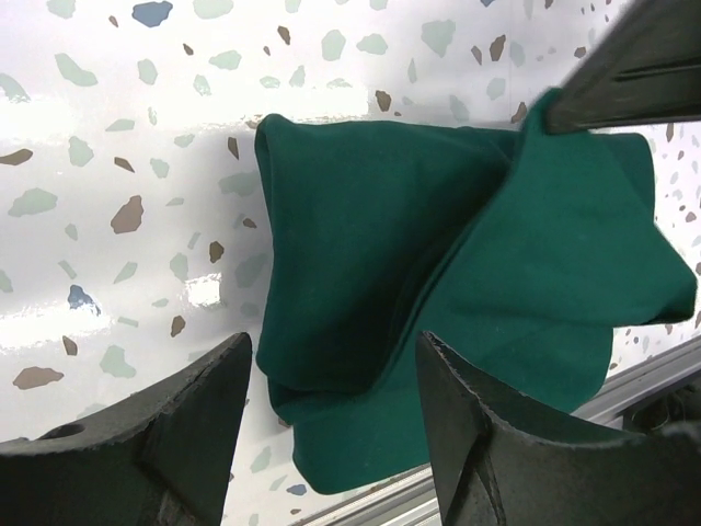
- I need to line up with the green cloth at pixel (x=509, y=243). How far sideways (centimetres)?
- Right: 9.0 cm
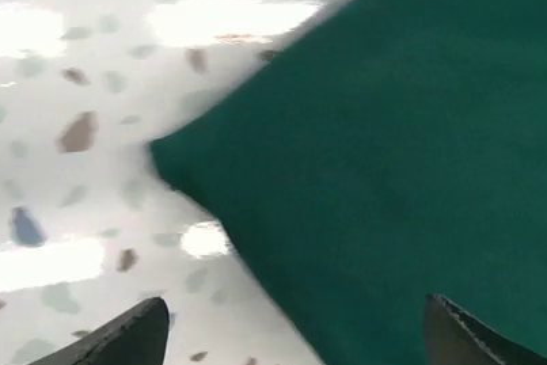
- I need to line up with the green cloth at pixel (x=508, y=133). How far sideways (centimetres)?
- Right: 9.6 cm
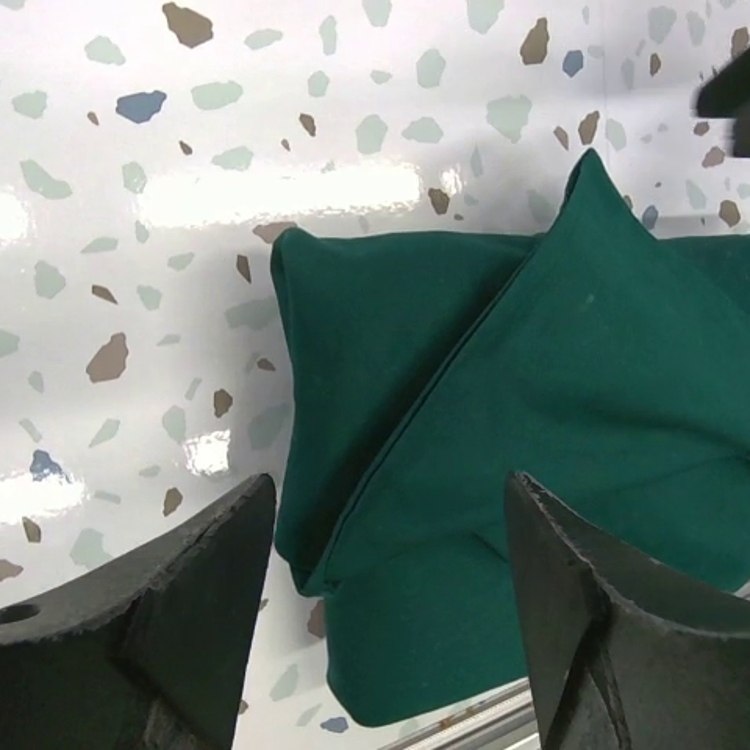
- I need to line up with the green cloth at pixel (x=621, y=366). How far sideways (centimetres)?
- Right: 9.3 cm
